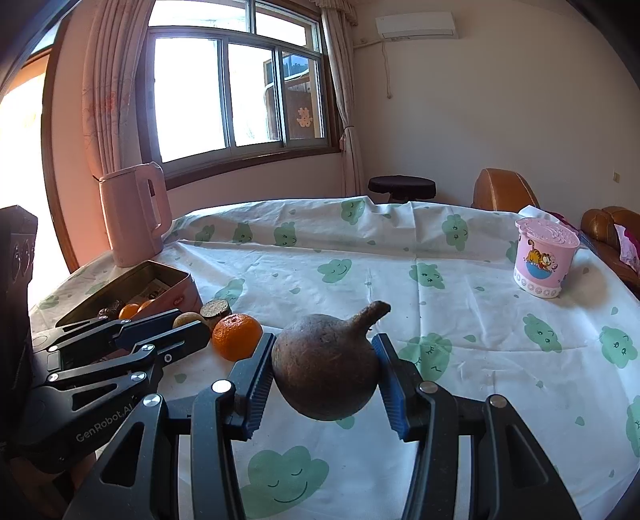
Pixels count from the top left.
How much distance separates the camera from the stem seen at <366, 318>? No need to be exact.
Answer:
It's roughly 10 centimeters from the lens.
How much distance separates the camera from the point at <141, 269>? No need to be exact.
Answer:
It's roughly 32 centimeters from the lens.
How much distance separates the camera from the point at <436, 100>? No need to be exact.
Answer:
It's roughly 169 centimeters from the lens.
